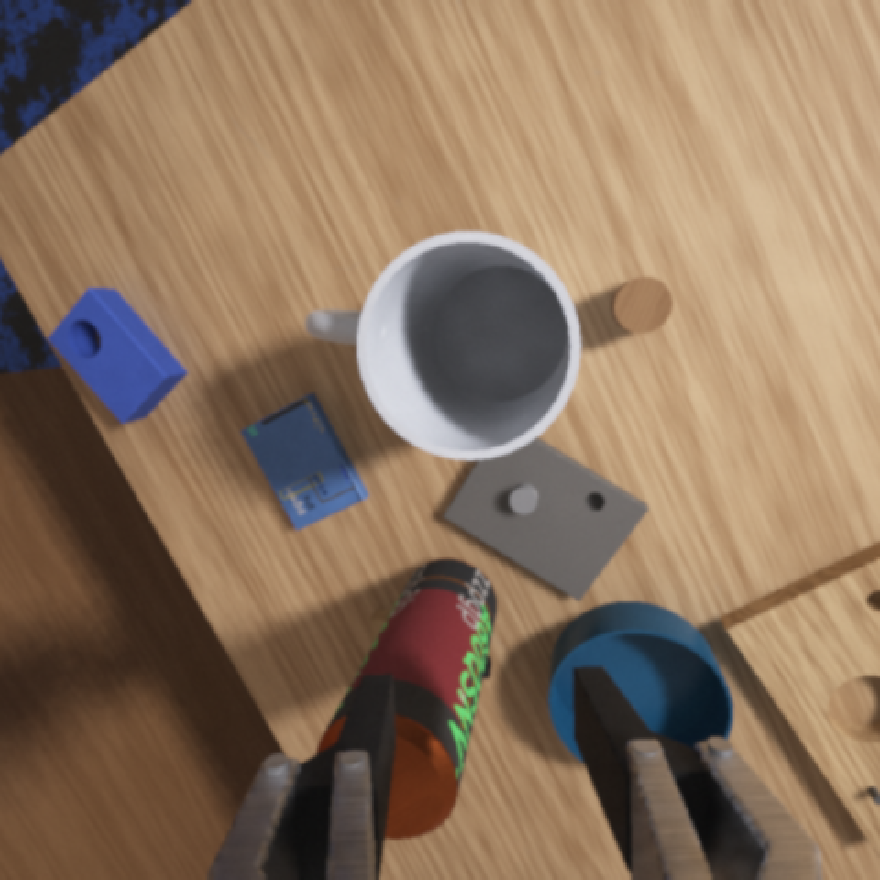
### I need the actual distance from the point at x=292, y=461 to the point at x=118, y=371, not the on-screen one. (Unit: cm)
10.8 centimeters

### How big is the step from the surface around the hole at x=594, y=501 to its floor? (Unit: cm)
0.7 centimeters

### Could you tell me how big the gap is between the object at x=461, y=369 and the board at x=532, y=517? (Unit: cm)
0.6 centimeters

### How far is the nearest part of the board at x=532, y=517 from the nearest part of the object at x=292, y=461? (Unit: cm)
4.4 centimeters

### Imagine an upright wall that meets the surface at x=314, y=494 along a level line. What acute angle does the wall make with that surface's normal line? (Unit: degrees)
0 degrees

